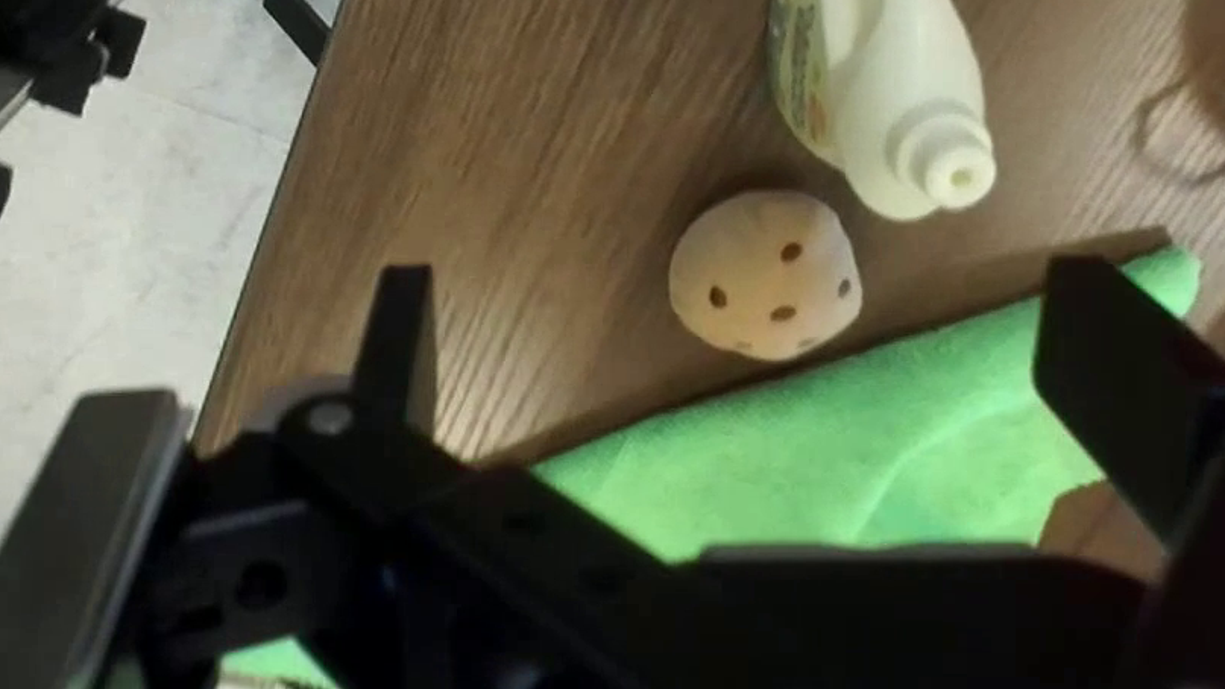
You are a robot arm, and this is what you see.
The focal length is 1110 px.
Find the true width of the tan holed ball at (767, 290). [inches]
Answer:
2.1 inches
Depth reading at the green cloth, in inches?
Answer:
13.1 inches
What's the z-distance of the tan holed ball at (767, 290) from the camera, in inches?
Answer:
11.8 inches
